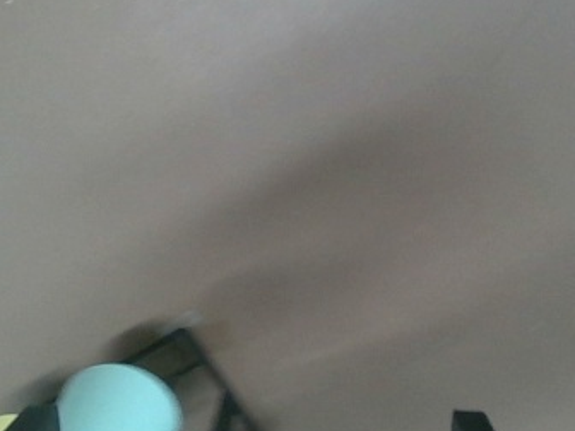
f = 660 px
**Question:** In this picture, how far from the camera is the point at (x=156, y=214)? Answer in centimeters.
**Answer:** 47.6

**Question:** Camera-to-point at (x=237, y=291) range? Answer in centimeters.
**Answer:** 49.1

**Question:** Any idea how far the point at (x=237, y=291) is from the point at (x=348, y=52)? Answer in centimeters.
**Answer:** 19.0

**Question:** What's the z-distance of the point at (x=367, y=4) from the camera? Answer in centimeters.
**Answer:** 42.4

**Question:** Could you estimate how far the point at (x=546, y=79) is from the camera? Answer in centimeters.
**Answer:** 43.2

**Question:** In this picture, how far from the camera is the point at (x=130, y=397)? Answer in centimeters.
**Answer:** 40.9

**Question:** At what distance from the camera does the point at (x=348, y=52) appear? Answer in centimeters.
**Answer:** 43.4

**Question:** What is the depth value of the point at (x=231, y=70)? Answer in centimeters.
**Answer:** 44.2

